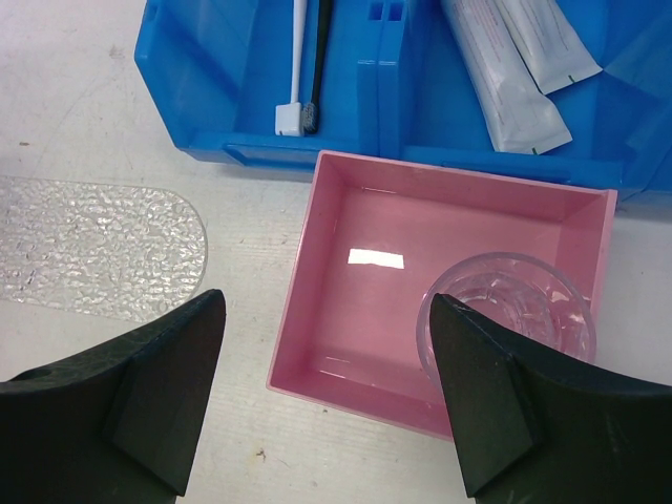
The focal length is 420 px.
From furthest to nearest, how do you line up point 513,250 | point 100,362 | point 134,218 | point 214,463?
point 134,218, point 214,463, point 513,250, point 100,362

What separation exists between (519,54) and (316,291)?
0.22 metres

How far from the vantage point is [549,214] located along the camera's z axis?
0.27 m

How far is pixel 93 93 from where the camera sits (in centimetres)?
39.4

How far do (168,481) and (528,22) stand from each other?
1.088 feet

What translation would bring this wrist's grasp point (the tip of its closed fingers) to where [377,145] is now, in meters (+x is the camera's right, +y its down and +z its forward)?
(0.029, -0.083, 0.102)

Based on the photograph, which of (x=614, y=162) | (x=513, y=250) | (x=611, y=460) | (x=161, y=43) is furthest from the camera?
(x=513, y=250)

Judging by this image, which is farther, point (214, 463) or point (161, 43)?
point (214, 463)

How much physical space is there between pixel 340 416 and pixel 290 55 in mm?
293

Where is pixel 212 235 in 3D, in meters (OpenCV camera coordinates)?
(-0.101, -0.013, 0.346)

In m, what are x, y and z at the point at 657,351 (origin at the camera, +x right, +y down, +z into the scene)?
(0.209, 0.065, 0.263)

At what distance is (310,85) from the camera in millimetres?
336

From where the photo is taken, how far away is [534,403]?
73mm

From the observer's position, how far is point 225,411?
0.32 meters

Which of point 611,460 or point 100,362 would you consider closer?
point 611,460

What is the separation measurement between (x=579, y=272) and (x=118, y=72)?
1.383 feet

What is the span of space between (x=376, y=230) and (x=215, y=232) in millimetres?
135

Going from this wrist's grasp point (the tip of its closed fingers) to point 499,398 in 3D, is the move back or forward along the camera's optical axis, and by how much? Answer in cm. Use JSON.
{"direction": "back", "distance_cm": 6.1}

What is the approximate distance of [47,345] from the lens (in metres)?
0.37

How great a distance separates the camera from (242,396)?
12.66 inches

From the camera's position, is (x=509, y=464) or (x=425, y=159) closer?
(x=509, y=464)

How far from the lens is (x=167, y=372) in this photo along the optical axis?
98 mm

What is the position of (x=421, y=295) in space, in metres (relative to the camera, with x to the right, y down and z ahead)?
(0.063, 0.032, 0.298)

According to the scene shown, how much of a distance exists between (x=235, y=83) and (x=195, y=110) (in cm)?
6.0

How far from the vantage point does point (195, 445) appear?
0.391 feet

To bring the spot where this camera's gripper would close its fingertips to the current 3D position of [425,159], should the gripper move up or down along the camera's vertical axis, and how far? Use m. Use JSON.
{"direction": "up", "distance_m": 0.075}

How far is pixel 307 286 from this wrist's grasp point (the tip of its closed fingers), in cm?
12.6
